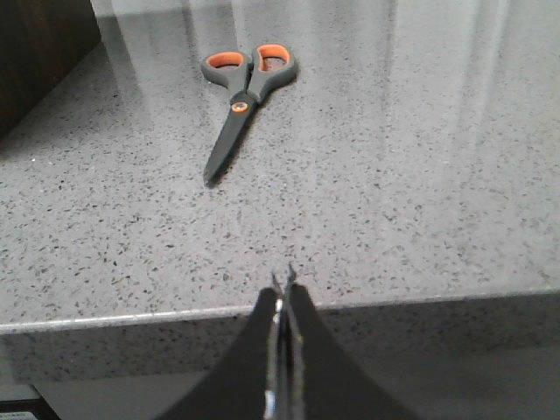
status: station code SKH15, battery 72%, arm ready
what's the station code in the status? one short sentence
the station code is SKH15.
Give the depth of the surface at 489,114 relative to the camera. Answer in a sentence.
Looking through the camera, the surface at 489,114 is about 27.4 centimeters away.
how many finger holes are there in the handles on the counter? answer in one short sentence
there are two finger holes.
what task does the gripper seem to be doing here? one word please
grasping
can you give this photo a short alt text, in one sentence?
a pair of grey and orange scissors lies on a speckled grey countertop in front of a gripper.
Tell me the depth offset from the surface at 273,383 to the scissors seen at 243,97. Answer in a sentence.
Subtracting the depth of the surface at 273,383 from that of the scissors seen at 243,97 gives 22.9 centimeters.
